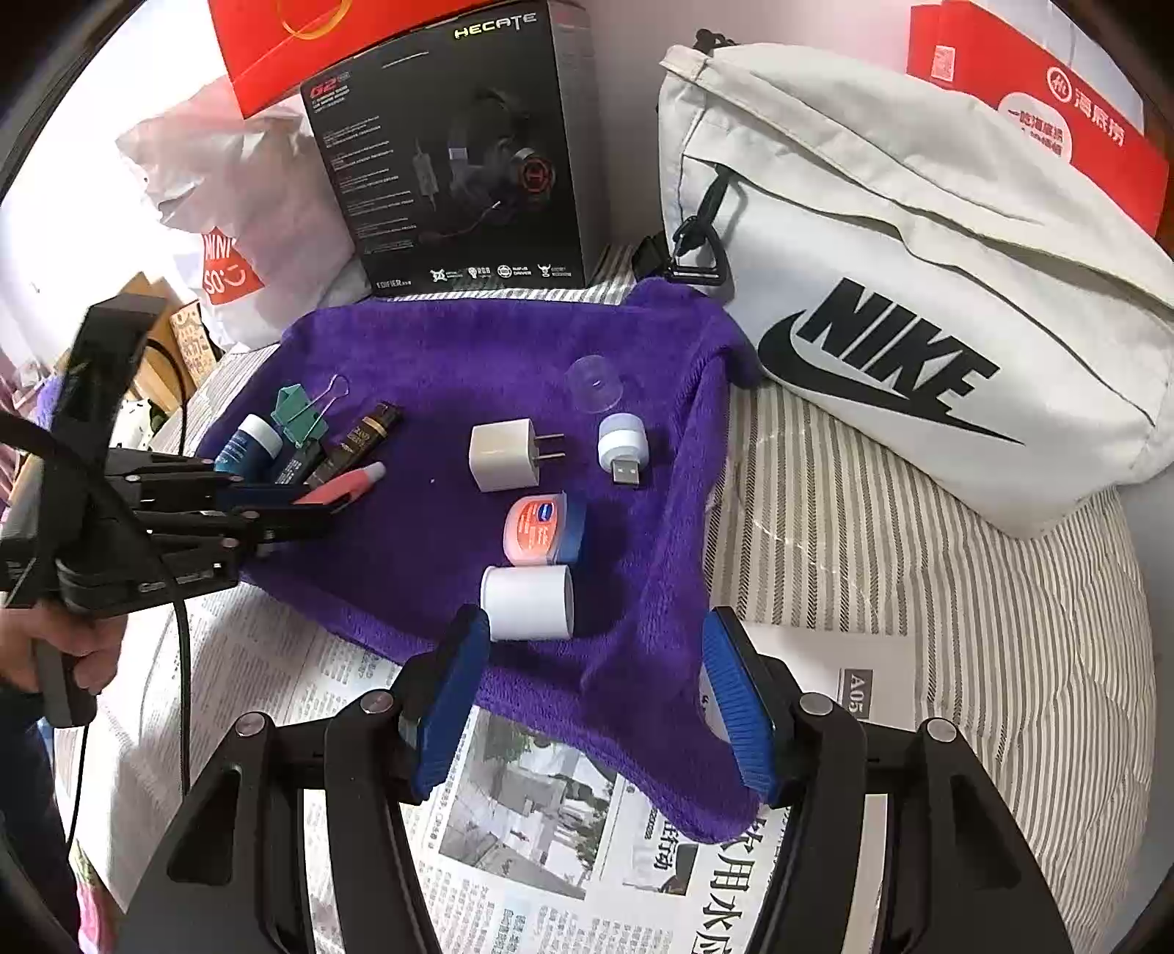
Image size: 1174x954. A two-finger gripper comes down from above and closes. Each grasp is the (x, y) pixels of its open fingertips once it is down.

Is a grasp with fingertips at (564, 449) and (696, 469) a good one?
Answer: No

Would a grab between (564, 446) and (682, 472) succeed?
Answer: No

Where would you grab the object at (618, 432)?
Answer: [[588, 462], [662, 454]]

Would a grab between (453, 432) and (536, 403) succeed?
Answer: No

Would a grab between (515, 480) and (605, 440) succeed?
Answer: No

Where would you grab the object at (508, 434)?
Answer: [[502, 530], [519, 414]]

